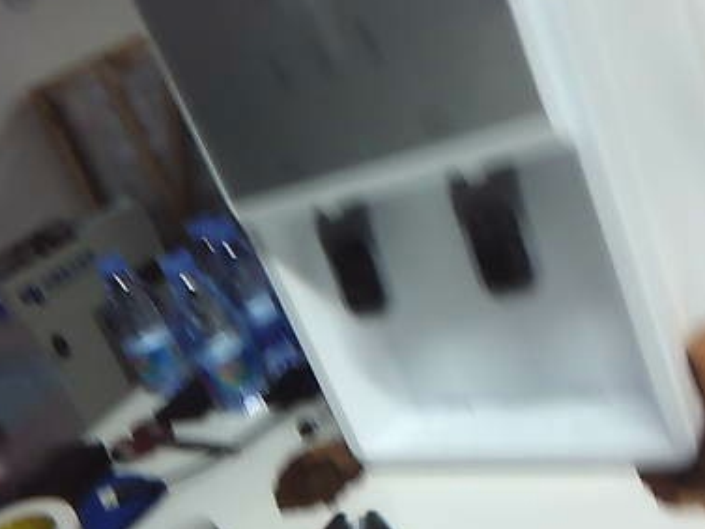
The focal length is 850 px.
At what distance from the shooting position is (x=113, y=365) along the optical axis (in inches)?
81.16

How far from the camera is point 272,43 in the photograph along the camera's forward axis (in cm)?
48.4

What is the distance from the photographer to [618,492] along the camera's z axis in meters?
0.51

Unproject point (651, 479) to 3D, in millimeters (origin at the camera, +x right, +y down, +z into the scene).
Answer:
(179, 129, 507)

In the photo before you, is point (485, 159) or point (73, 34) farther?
point (73, 34)

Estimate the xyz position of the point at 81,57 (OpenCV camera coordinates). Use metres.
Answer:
(-0.842, -0.643, 2.679)

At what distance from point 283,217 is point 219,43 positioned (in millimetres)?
121

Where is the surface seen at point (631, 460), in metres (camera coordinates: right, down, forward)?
(0.170, 0.120, 0.517)

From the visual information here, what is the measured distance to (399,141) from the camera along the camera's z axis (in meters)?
0.47

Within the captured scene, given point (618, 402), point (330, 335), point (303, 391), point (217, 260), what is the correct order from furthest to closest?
point (217, 260) > point (303, 391) > point (330, 335) > point (618, 402)

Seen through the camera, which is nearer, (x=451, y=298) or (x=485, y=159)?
(x=485, y=159)

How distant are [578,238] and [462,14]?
0.481 feet

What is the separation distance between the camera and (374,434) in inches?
24.91

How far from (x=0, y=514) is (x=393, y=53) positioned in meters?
0.53

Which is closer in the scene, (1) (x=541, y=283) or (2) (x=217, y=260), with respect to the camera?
(1) (x=541, y=283)

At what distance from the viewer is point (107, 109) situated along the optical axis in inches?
93.77

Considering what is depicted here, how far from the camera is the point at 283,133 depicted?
51.0 centimetres

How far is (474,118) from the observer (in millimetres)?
447

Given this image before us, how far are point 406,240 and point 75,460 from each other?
39.9 centimetres

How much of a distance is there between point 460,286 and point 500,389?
0.298 ft

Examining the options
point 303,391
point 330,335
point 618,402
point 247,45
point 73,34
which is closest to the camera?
point 247,45

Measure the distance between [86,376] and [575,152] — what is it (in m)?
1.75

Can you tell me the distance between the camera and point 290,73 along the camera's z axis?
19.15 inches
